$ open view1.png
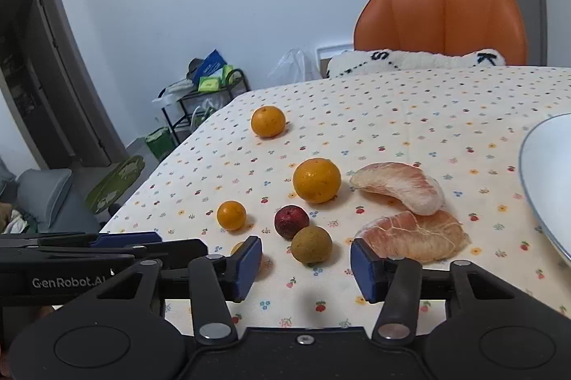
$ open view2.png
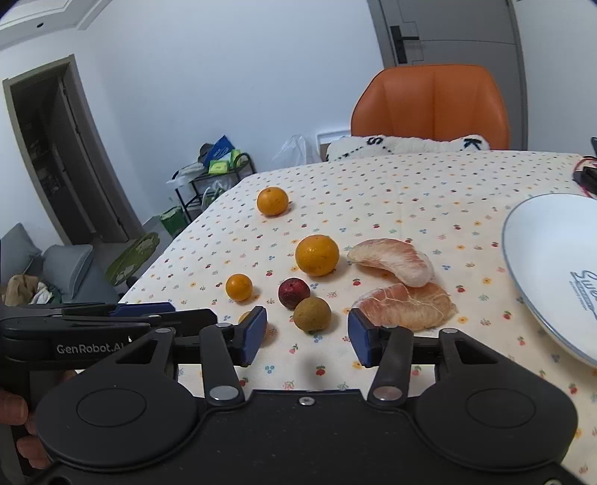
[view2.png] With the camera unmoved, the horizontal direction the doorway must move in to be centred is right.
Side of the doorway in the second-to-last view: left.
